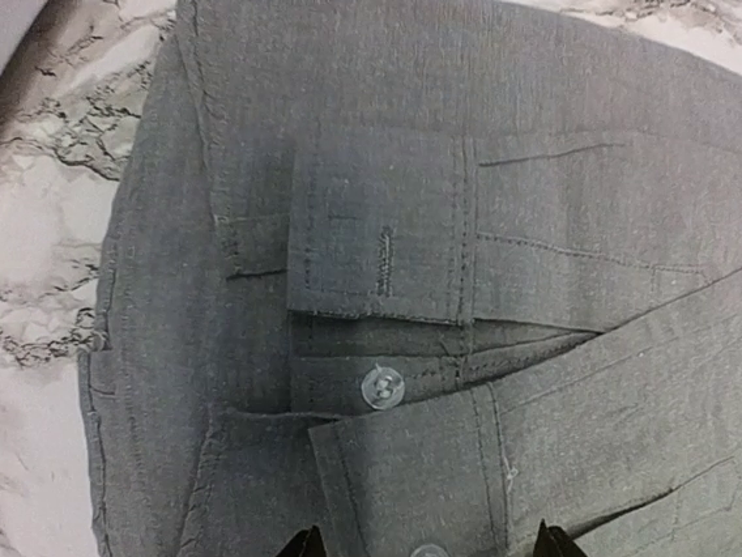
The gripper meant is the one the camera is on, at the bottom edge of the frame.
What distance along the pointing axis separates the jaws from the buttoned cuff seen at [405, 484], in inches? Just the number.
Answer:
1.0
